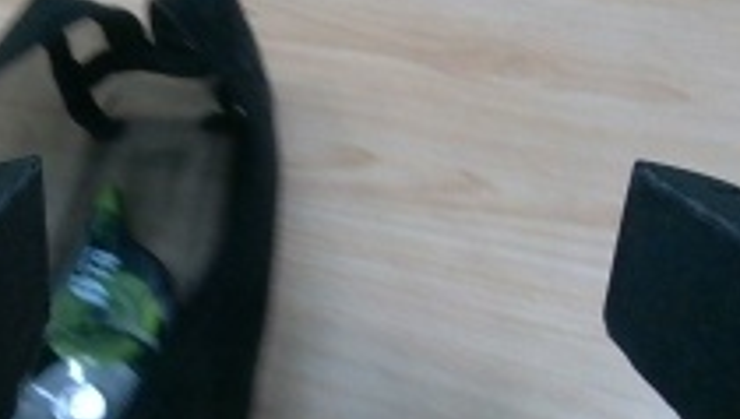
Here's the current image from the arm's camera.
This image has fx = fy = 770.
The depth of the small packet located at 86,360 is 7.6 inches.
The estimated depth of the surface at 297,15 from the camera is 12.1 inches.
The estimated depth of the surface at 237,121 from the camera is 10.1 inches.
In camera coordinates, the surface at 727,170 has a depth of 10.3 inches.
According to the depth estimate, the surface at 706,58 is 11.6 inches from the camera.
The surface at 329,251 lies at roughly 9.4 inches from the camera.
